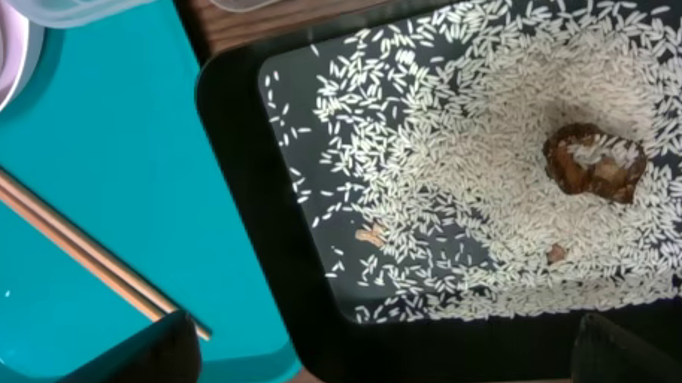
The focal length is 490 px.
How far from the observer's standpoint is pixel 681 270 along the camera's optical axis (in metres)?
0.226

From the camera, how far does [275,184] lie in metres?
0.264

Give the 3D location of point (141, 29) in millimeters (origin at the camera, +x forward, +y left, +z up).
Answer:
(258, 104, 86)

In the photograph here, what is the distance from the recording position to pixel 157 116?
0.278 m

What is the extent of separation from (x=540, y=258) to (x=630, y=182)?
0.066 metres

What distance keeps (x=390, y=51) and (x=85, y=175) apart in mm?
207

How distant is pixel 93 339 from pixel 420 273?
254mm

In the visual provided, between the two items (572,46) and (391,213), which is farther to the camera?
(391,213)

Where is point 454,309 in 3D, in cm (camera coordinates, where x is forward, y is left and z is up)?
(27.4, -6.5, -6.7)

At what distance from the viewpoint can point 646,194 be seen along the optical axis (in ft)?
0.704

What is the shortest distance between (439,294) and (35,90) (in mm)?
263

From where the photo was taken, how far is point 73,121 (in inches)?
11.69

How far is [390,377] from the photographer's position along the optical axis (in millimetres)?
266

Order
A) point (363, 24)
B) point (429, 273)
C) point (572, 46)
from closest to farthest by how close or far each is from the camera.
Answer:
point (572, 46), point (363, 24), point (429, 273)

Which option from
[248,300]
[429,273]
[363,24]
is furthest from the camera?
[248,300]

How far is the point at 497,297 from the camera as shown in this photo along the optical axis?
0.262 m

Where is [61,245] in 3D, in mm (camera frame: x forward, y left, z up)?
(335, 181, -35)

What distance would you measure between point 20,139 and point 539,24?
1.012 feet

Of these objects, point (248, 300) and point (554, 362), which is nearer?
point (554, 362)

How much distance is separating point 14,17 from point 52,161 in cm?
8.8

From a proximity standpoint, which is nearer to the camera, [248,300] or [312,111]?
[312,111]

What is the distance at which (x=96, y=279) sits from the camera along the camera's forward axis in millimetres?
347

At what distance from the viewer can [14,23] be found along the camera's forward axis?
270 millimetres
